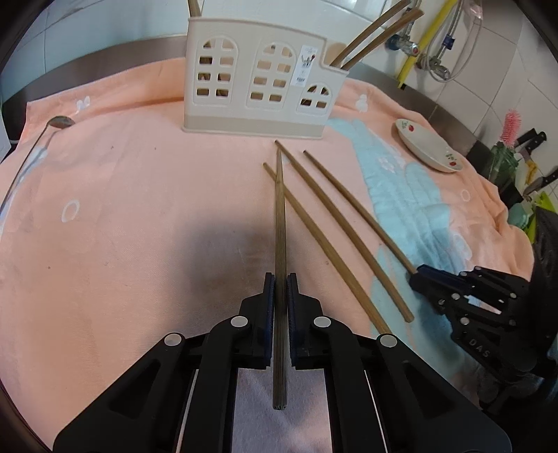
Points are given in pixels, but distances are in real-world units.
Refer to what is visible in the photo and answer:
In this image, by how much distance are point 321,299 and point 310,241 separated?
0.049m

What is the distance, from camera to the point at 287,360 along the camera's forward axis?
10.8cm

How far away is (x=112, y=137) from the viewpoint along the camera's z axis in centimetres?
19.1

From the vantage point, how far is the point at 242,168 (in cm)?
20.6

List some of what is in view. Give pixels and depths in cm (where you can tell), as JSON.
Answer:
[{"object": "utensil holder", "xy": [259, 76], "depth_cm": 19.0}, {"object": "spoon", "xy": [59, 122]}]

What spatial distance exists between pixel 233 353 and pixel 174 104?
1.112 ft

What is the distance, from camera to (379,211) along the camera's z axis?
0.220m

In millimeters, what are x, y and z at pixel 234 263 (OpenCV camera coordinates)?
(-32, 27, 145)

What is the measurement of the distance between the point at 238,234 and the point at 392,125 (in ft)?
1.444

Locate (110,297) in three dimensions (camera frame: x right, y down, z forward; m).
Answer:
(-0.114, 0.049, 0.104)

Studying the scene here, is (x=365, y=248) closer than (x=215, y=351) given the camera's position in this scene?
No

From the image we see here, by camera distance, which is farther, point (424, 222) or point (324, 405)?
point (424, 222)

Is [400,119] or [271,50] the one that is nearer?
[271,50]

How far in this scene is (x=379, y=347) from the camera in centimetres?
6.2

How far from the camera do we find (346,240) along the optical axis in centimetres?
18.2

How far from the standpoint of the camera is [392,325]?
14.2 cm

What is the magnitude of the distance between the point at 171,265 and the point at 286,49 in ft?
0.741

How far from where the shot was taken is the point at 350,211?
207 millimetres
